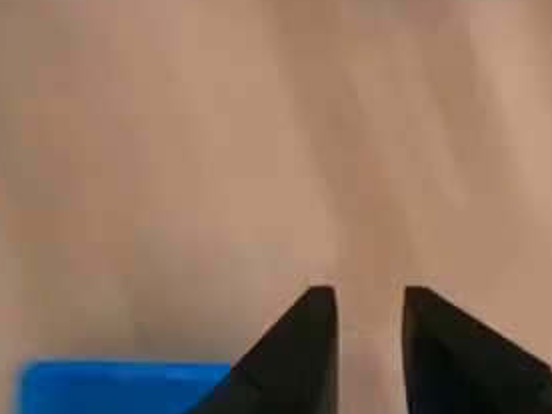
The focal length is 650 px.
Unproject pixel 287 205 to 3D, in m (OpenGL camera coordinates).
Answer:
(0.007, 0.001, -0.411)

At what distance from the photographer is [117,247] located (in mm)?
390

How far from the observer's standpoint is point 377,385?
0.40 meters

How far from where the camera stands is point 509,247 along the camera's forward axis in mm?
432

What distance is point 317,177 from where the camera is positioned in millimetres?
418

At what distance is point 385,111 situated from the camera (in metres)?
0.43

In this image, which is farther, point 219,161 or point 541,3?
point 541,3

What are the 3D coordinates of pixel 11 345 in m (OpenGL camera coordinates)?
(-0.151, -0.079, -0.372)

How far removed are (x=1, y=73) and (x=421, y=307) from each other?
364 millimetres

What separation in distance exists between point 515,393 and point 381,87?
15.01 inches

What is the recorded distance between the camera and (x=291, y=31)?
43.0 cm

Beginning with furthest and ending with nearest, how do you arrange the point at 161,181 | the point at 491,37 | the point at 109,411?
the point at 491,37
the point at 161,181
the point at 109,411

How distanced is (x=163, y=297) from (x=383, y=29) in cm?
23.0

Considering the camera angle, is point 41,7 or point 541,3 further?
point 541,3

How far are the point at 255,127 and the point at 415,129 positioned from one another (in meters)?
0.11

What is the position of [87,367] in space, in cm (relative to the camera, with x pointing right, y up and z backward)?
(-9.6, -8.2, -33.3)

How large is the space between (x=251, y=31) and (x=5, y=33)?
0.495 feet

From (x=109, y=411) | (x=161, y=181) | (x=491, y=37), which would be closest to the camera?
(x=109, y=411)

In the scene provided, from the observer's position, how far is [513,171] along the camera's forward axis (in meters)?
0.44

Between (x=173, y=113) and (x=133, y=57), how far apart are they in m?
0.04

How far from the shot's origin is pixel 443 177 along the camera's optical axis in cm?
43.2

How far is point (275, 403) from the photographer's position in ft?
0.22
